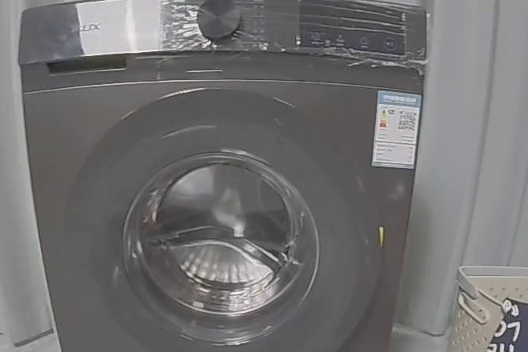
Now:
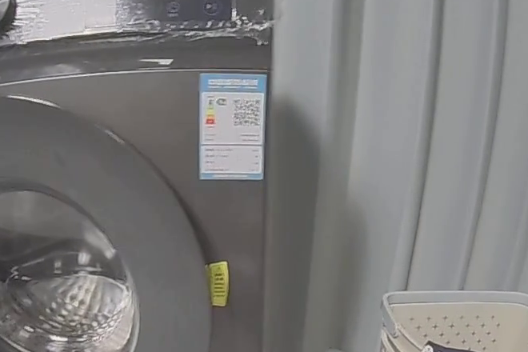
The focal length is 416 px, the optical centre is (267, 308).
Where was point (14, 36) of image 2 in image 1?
[240, 43]
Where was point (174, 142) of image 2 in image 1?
[357, 138]
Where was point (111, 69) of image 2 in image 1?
[315, 79]
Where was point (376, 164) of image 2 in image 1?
[440, 161]
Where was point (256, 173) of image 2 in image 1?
[409, 164]
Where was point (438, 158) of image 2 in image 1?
[490, 157]
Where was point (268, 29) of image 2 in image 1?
[426, 63]
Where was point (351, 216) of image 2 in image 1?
[417, 205]
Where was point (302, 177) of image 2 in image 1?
hidden
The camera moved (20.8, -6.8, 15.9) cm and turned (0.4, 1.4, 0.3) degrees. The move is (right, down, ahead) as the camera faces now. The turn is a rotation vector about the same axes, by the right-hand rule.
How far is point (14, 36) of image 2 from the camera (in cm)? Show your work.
Same point in image 1: (240, 43)
Lens distortion: too large to triangulate
Estimated depth ≈ 33.9 cm
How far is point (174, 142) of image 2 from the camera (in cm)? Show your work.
Same point in image 1: (357, 138)
Lens distortion: too large to triangulate
Estimated depth ≈ 41.1 cm
